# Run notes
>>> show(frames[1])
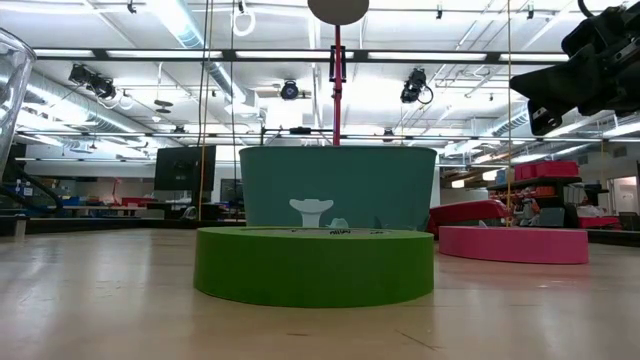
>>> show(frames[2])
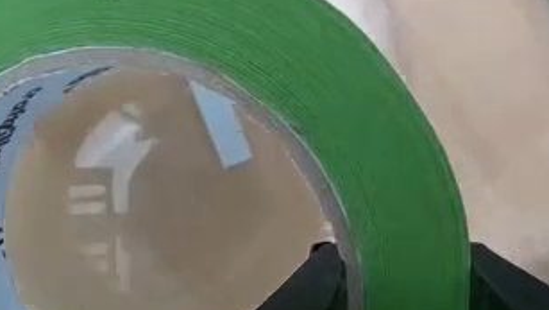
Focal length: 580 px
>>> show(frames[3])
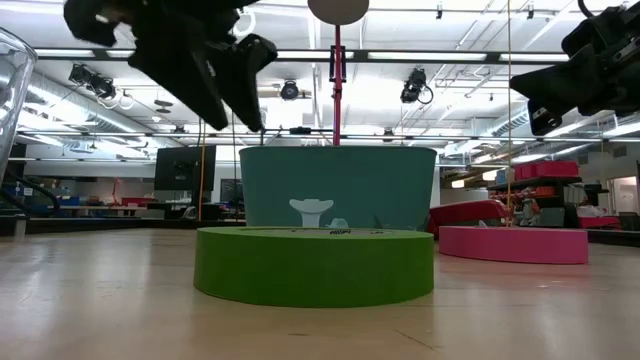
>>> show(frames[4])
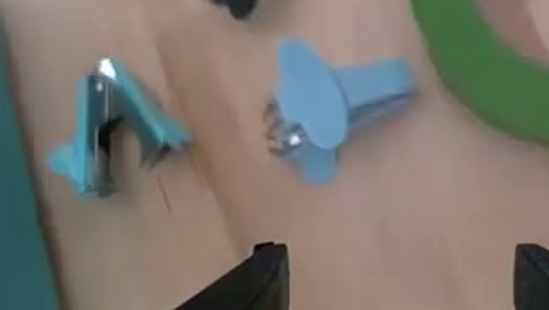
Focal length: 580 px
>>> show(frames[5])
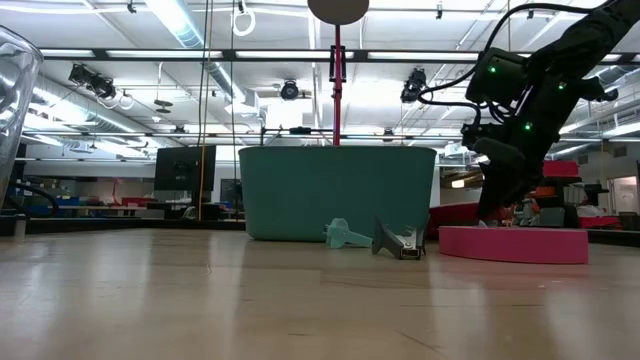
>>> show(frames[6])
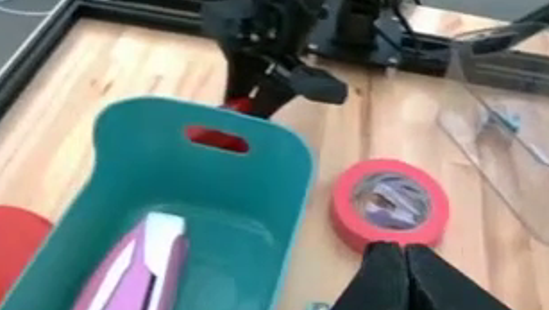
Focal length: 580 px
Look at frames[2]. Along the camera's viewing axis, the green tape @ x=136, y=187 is 171 mm out.
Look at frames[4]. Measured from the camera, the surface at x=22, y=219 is 246 mm away.
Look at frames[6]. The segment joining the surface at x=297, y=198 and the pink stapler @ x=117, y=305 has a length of 163 mm.
